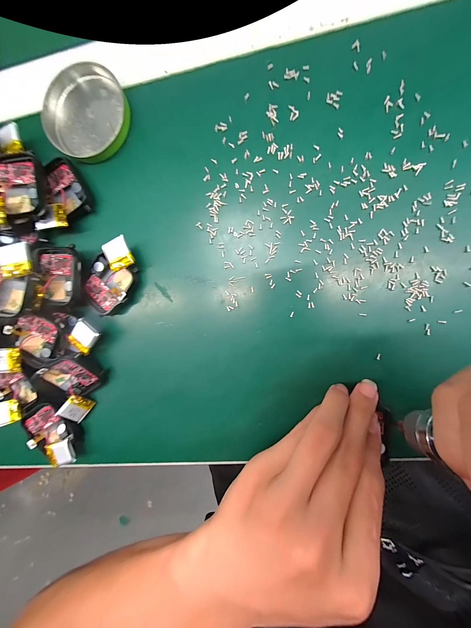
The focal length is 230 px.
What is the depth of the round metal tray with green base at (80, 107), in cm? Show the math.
Edge pixels: (85, 61), (85, 163)
Real size ≈ 7.7 cm
Size in the image = 163 − 61 = 102 px
Distance from the camera = focal length × real size ÷ size in the image = 230 × 7.7 ÷ 102 = 17.4 cm
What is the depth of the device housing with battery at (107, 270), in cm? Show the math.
Edge pixels: (124, 236), (92, 305)
Real size ≈ 5.8 cm
Size in the image = √((124 − 92)² + (305 − 236)²) = 76 px
Distance from the camera = focal length × real size ÷ size in the image = 230 × 5.8 ÷ 76 = 17.6 cm
